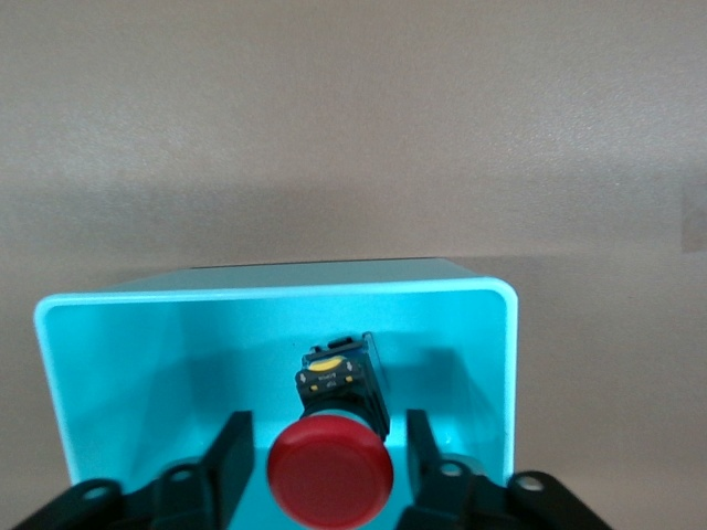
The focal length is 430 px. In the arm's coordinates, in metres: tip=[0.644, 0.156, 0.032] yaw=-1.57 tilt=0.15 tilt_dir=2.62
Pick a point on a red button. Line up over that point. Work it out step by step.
Red button: pixel (330, 475)
Going straight down, the gripper lands at: (330, 431)
Error right in the image ≈ 0.006 m
Error up in the image ≈ 0.012 m, after correcting for the viewing angle (in raw pixels, the point is below the landing spot)
Image right, in the arm's axes = (cos(yaw), sin(yaw)) = (cos(-1.57), sin(-1.57)) = (0.001, -1.000)
Image up, in the arm's axes = (-sin(yaw), cos(yaw)) = (1.000, 0.001)
Move = error right × image right + error up × image up = 0.006 × (0.001, -1.000) + 0.012 × (1.000, 0.001) = (0.012, -0.006) m
Goal = tip + move = (0.644, 0.156) + (0.012, -0.006) = (0.656, 0.150) m
Length of the move = √(0.012² + (-0.006)²) = 0.013 m
Lined up before moving (within 0.02 m)? 0.013 < 0.02, so yes
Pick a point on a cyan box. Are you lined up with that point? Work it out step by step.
Cyan box: pixel (277, 294)
Going straight down, the gripper lands at: (330, 431)
Error right in the image ≈ -0.010 m
Error up in the image ≈ 0.063 m
Image right, in the arm's axes = (cos(yaw), sin(yaw)) = (cos(-1.57), sin(-1.57)) = (0.001, -1.000)
Image up, in the arm's axes = (-sin(yaw), cos(yaw)) = (1.000, 0.001)
Move = error right × image right + error up × image up = -0.010 × (0.001, -1.000) + 0.063 × (1.000, 0.001) = (0.063, 0.010) m
Goal = tip + move = (0.644, 0.156) + (0.063, 0.010) = (0.707, 0.166) m
Length of the move = √(0.063² + 0.010²) = 0.064 m
Lined up (within 0.02 m)? 0.064 ≥ 0.02, so no
